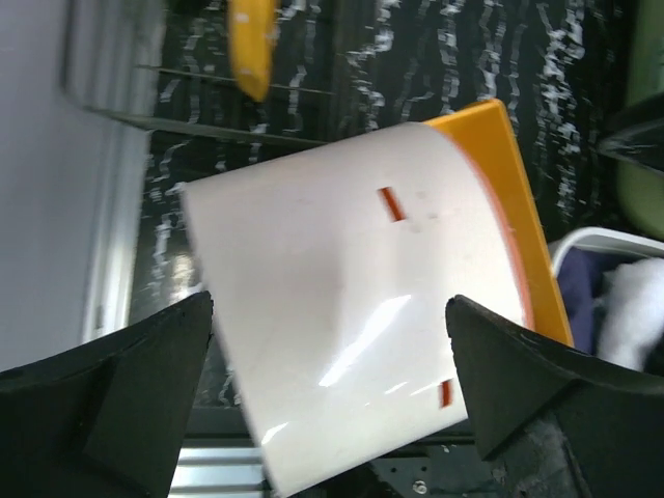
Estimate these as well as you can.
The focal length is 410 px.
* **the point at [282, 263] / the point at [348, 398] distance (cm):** 8
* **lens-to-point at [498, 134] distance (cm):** 33
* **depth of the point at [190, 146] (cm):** 43
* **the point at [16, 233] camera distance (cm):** 29
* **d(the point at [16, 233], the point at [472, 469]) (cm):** 54
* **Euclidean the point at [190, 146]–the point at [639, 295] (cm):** 53
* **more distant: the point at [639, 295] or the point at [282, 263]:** point at [639, 295]
